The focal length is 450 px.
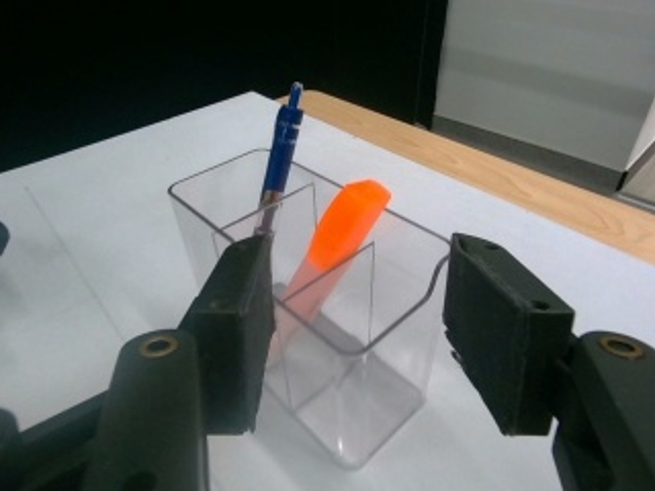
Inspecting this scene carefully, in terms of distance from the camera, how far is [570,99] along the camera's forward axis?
1.472 meters

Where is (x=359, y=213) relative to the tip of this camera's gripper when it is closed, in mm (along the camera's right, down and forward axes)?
(6, -19, 70)

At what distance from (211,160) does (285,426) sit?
299 millimetres

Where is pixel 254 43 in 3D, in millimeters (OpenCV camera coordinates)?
(-182, -505, 1108)

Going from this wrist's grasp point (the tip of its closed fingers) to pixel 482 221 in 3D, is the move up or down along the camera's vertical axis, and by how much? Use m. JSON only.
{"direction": "up", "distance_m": 0.025}

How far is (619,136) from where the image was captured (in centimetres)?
142.3

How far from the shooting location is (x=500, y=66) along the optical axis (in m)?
1.584

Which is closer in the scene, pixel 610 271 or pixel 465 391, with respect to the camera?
pixel 465 391

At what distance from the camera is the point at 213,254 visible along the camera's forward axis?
0.667ft

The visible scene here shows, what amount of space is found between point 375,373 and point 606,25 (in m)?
1.557

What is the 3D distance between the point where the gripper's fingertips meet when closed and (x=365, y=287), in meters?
0.110

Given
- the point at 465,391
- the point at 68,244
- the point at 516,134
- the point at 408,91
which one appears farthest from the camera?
the point at 516,134

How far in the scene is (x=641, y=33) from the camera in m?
1.261

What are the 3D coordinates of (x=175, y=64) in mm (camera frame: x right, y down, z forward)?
(-333, -396, 964)

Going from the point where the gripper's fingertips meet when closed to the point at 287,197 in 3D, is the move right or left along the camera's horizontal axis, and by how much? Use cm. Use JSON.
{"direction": "left", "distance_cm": 2.6}

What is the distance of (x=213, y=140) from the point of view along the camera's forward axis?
48.4 cm

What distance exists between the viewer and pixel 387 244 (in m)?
0.201

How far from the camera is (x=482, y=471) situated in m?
0.204

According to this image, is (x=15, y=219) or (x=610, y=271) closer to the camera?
(x=610, y=271)

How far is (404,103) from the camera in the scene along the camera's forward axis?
138.8cm

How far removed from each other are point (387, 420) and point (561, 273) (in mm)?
176

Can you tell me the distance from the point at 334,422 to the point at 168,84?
0.964 metres

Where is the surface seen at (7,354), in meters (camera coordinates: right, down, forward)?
(-0.193, 0.066, 0.263)

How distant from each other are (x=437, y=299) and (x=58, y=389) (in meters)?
0.213

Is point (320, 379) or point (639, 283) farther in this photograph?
point (639, 283)

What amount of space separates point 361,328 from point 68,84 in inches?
33.00

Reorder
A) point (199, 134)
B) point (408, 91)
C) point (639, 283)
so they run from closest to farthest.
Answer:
point (639, 283), point (199, 134), point (408, 91)
